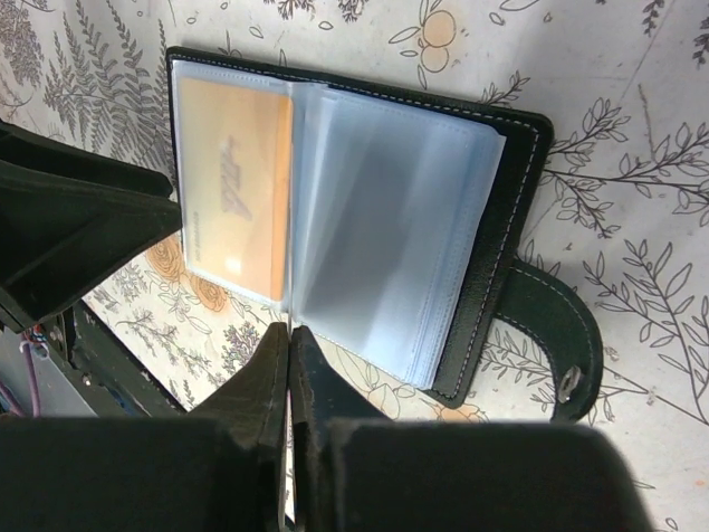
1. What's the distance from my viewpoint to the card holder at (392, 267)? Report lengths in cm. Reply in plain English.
The card holder at (392, 267) is at a depth of 16.8 cm.
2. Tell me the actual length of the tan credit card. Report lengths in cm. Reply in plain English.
The longest side of the tan credit card is approximately 8.9 cm.
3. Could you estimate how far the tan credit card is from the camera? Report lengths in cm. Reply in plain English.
The tan credit card lies at roughly 18.9 cm from the camera.
